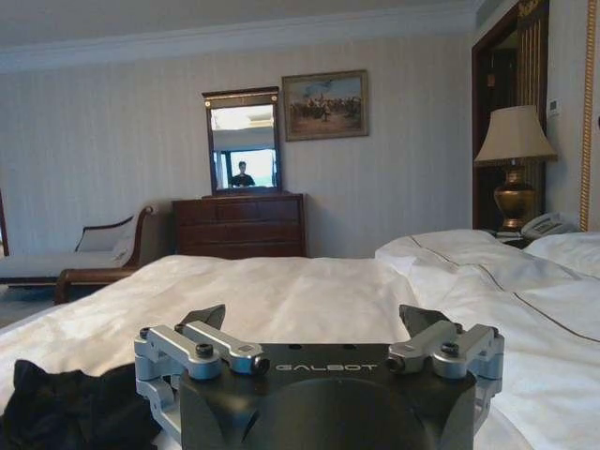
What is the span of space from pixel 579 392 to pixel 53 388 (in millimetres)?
715

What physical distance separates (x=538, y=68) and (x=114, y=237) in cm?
375.5

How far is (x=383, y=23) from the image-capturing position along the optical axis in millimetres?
3355

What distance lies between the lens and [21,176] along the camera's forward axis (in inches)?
151.95

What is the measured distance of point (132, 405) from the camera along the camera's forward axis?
0.488m

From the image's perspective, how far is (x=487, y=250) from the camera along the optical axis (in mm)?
1109

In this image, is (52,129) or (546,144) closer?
(546,144)

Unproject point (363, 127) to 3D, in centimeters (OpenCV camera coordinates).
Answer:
(63.8, -93.4, 346.5)

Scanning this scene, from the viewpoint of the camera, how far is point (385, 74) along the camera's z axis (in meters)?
3.399

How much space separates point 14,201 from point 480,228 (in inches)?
186.41

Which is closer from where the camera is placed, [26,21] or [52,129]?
[26,21]

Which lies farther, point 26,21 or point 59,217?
point 59,217

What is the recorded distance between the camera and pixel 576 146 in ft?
6.395

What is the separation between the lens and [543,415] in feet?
1.366

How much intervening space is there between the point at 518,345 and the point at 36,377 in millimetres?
709

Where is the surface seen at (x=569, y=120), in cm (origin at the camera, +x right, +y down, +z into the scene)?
(150.3, -58.4, 199.7)

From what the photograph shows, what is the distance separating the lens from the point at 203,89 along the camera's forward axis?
11.717 feet

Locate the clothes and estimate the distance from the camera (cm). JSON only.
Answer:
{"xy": [70, 408], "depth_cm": 47.4}
